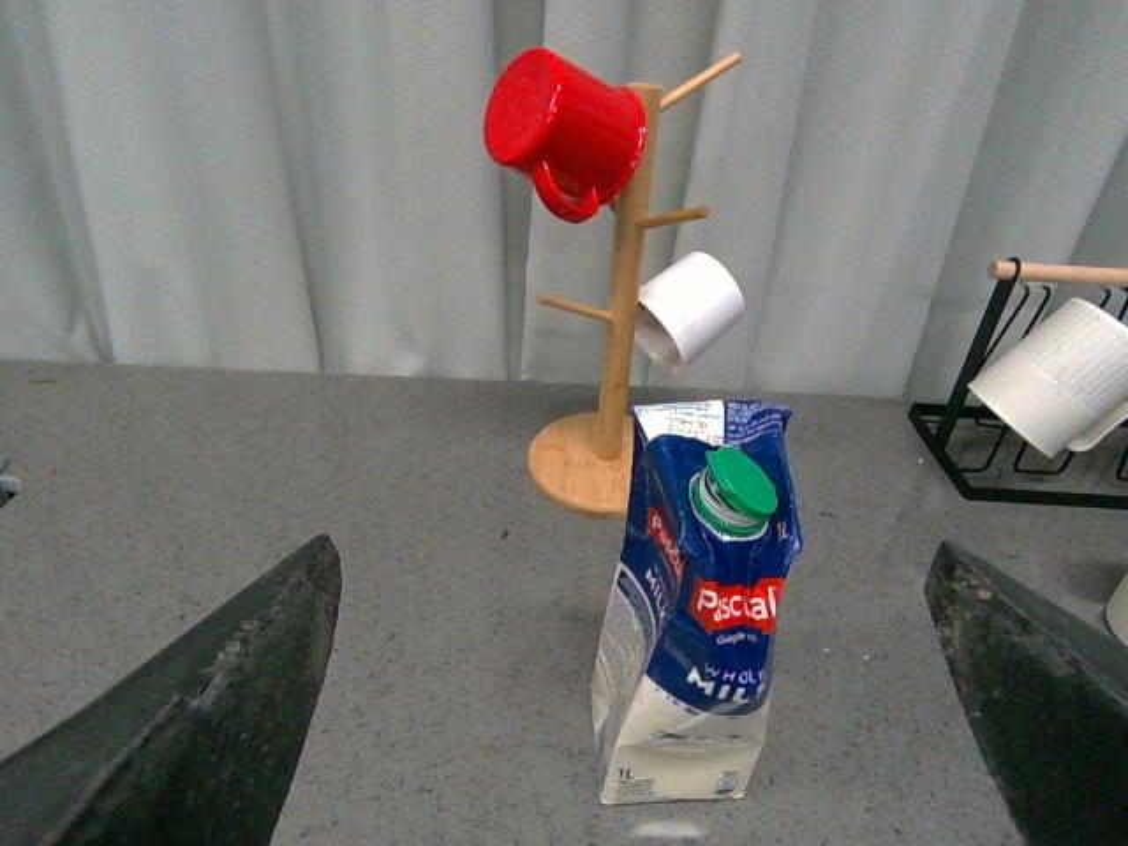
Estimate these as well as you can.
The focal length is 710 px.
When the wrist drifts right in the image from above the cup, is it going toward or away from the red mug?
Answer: Away from.
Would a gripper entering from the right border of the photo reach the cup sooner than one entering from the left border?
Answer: Yes.
